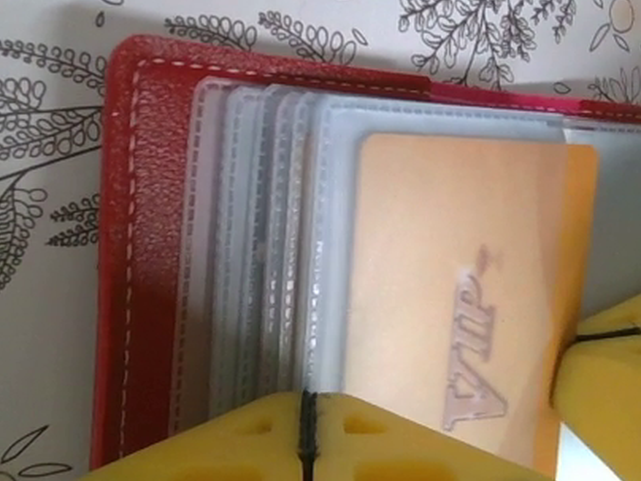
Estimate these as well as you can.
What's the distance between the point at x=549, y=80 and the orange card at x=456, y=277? around 0.057 m
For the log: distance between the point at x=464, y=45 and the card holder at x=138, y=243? around 0.076 m
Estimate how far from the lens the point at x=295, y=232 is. around 0.091 m
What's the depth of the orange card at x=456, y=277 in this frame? around 0.107 m
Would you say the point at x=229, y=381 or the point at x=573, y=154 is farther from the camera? the point at x=573, y=154
